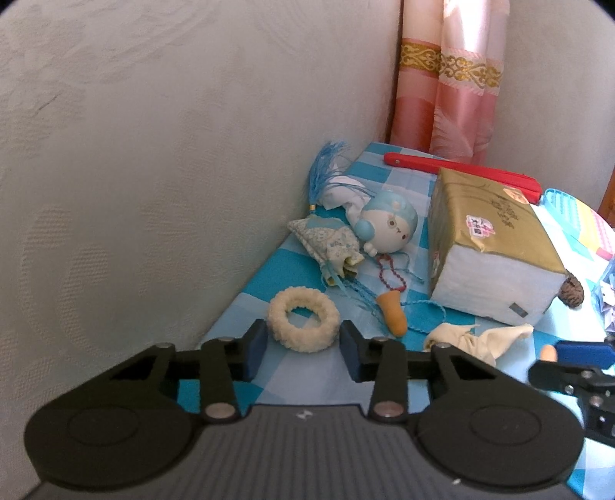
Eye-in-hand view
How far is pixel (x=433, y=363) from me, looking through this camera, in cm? Roughly 8.7 centimeters.
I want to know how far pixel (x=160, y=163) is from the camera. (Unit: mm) The camera is 104 millimeters from pixel (x=160, y=163).
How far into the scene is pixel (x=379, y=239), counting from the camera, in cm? Its depth is about 21.3 centimeters.
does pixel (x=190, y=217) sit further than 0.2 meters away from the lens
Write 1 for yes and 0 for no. 0
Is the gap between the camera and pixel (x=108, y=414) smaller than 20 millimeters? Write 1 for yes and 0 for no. 0
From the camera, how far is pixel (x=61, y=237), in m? Depth: 0.070 meters.
